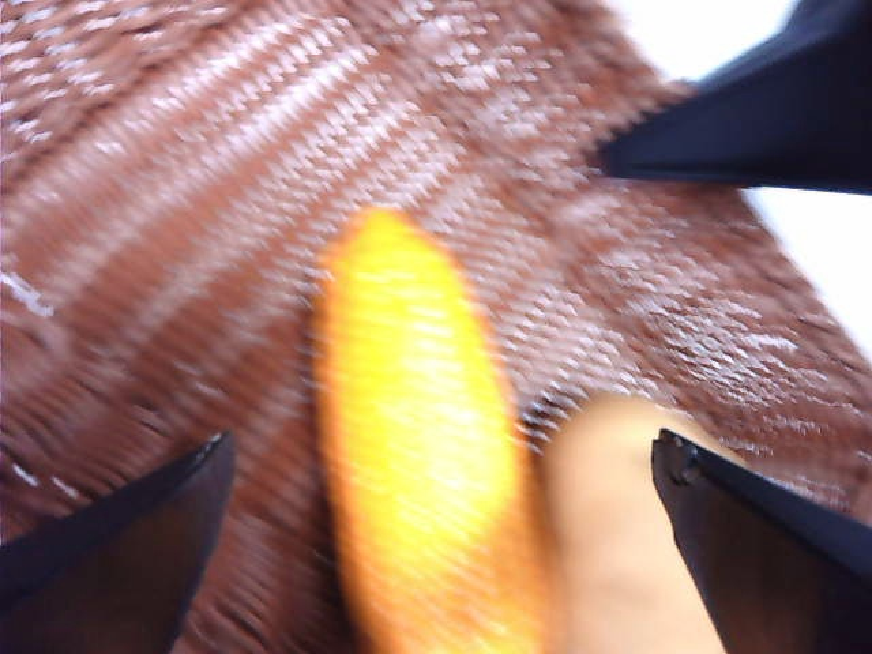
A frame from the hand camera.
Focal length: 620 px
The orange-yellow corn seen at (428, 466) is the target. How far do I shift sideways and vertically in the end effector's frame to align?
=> left by 0.5 centimeters; down by 2.9 centimeters
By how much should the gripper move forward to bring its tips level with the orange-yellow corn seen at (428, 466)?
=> approximately 4.0 centimeters
